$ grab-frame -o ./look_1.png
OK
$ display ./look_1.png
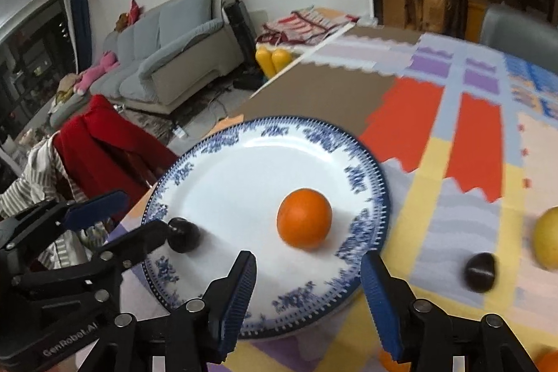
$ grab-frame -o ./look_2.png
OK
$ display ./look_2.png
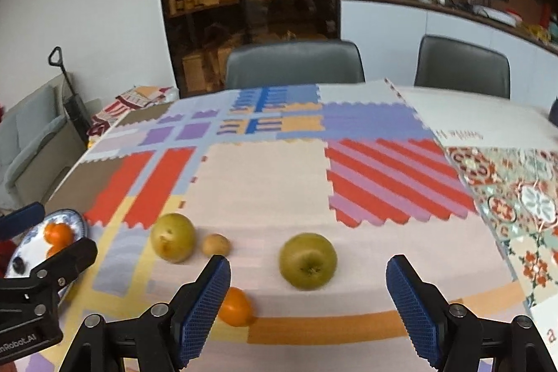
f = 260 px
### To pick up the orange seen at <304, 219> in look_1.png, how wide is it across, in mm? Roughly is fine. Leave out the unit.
36

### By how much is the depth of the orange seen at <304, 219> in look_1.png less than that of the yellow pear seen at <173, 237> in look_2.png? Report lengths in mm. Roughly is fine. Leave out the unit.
54

